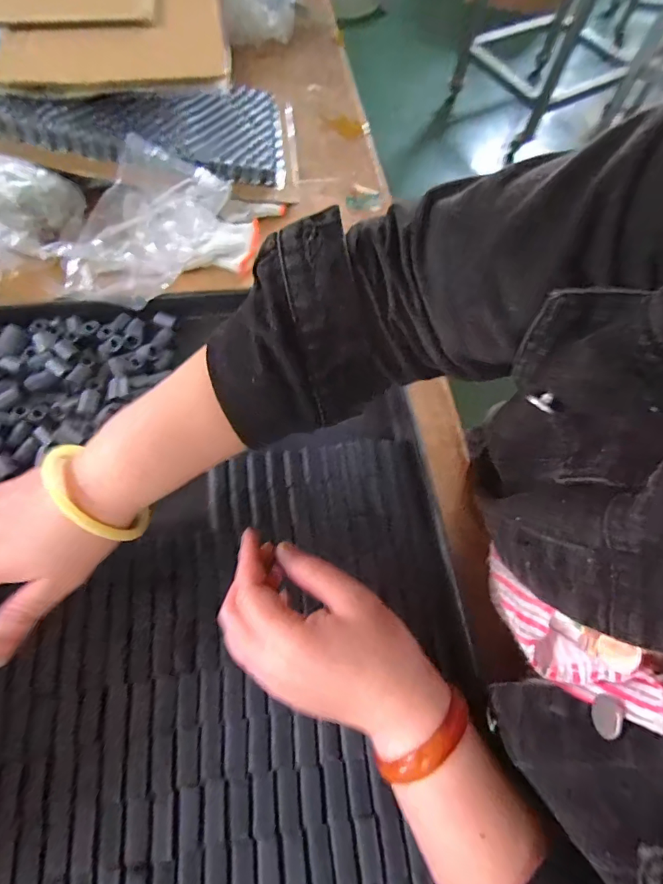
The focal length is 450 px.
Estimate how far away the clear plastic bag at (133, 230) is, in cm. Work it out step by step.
Edges: (169, 153), (78, 300)
Real size ≈ 17.0 cm
Apparent size = sqrt((169 - 78)^2 + (300 - 153)^2) = 173 px
Depth = focal length * real size / apparent size = 450 * 17.0 / 173 = 44.2 cm
